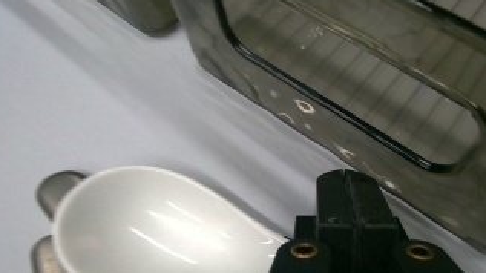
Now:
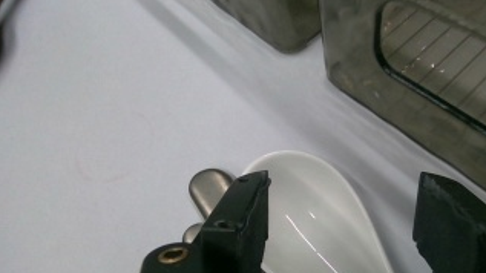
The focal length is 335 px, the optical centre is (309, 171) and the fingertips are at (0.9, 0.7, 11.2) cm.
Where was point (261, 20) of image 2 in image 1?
[117, 0]
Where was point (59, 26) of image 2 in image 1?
out of view
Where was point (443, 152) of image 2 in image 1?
[318, 136]
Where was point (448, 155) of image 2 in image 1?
[321, 138]
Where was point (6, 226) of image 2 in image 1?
out of view
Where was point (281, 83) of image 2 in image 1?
[148, 70]
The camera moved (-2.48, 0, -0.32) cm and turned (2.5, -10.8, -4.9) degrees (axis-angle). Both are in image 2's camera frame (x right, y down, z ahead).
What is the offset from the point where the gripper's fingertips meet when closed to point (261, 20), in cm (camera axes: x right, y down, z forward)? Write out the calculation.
Same point in image 1: (117, 0)
Lens distortion: small
Without the rotation = (117, 0) rotated by (-2.5, 10.8, 4.9) degrees = (209, 19)
Disparity in x = 209 − 261 = -52 px
Pixels from centre = 209 − 309 = -100 px
Depth = (focal length × move right − pixels from centre × move ahead) / disparity = (335 × (-2.48) − (-100) × (-0.32)) / (-52) = (-830.8 − 32) / (-52) = -862.8 / (-52) = 16.6 cm
Right of the camera = (x − centre x) × depth / focal length = (261 − 309) × 16.6 / 335 = -2.4 cm
Down from the camera = (y − centre y) × depth / focal length = (20 − 171) × 16.6 / 335 = -7.5 cm
Offset = (right, down, depth) − fingertips = (-2.4, -7.5, 16.6) − (0.9, 0.7, 11.2) = (-3.3, -8.2, 5.4) cm
Would closing now pinch that exact spot? no
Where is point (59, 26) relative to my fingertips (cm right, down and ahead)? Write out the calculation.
Same point in image 1: out of view, so can't triangulate
Depth ≈ 20.8 cm
Right of the camera ≈ -15.7 cm
Down from the camera ≈ -9.1 cm
Offset = (right, down, depth) − fingertips = (-15.7, -9.1, 20.8) − (0.9, 0.7, 11.2) = (-16.6, -9.8, 9.6) cm
Would closing now pinch that exact spot? no
